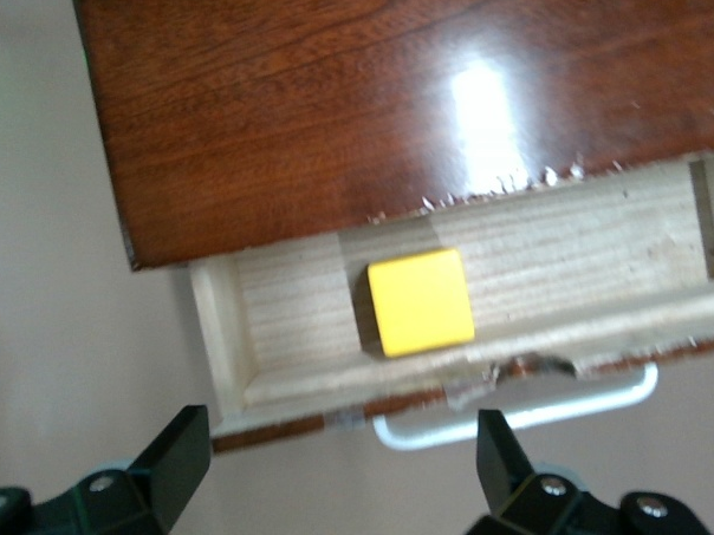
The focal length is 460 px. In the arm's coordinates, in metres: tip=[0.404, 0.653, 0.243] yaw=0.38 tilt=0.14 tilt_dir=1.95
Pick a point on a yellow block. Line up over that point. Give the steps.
Yellow block: pixel (423, 311)
Spot straight below the gripper: (357, 360)
Gap right in the picture ~ 0.036 m
Gap up in the picture ~ 0.031 m
Picture right, in the arm's axes = (cos(yaw), sin(yaw)) = (cos(0.38), sin(0.38)) = (0.929, 0.371)
Picture up, in the arm's axes = (-sin(yaw), cos(yaw)) = (-0.371, 0.929)
Move = gap right * picture right + gap up * picture up = 0.036 * (0.929, 0.371) + 0.031 * (-0.371, 0.929) = (0.022, 0.042) m
New position = tip + move = (0.404, 0.653) + (0.022, 0.042) = (0.426, 0.695) m
Length of the move = sqrt(0.022**2 + 0.042**2) = 0.047 m
Lined up already (within 0.02 m)? 0.047 >= 0.02, so no
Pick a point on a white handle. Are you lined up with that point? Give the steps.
White handle: pixel (602, 396)
Spot straight below the gripper: (357, 360)
Gap right in the picture ~ 0.146 m
Gap up in the picture ~ -0.026 m
Picture right, in the arm's axes = (cos(yaw), sin(yaw)) = (cos(0.38), sin(0.38)) = (0.929, 0.371)
Picture up, in the arm's axes = (-sin(yaw), cos(yaw)) = (-0.371, 0.929)
Move = gap right * picture right + gap up * picture up = 0.146 * (0.929, 0.371) + (-0.026) * (-0.371, 0.929) = (0.145, 0.030) m
New position = tip + move = (0.404, 0.653) + (0.145, 0.030) = (0.549, 0.683) m
Length of the move = sqrt(0.145**2 + 0.030**2) = 0.148 m
Lined up (within 0.02 m)? 0.148 >= 0.02, so no
